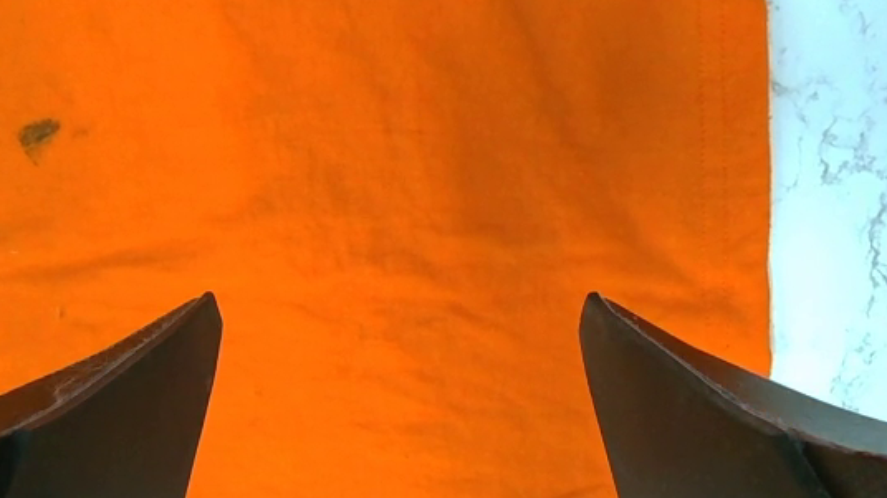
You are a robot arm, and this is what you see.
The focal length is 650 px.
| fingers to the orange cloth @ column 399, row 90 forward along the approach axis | 10.9 centimetres |
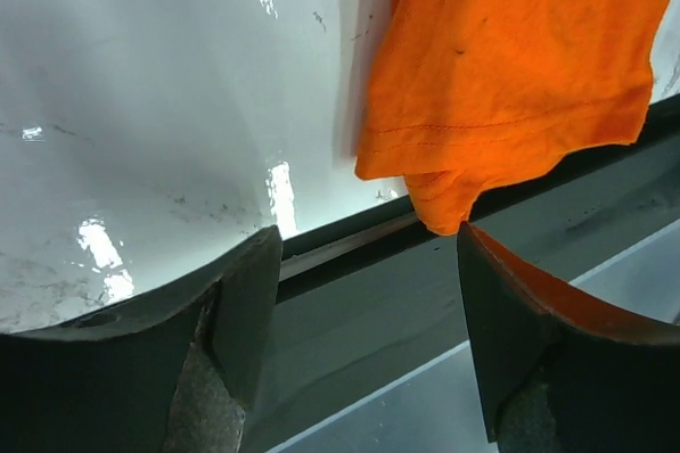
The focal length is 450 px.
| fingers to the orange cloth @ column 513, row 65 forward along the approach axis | 5.3 centimetres |
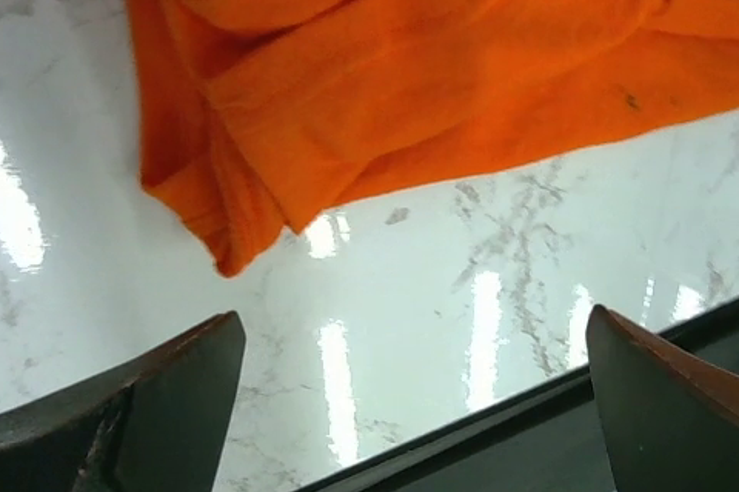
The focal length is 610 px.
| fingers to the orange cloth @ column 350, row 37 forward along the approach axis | 9.4 centimetres |
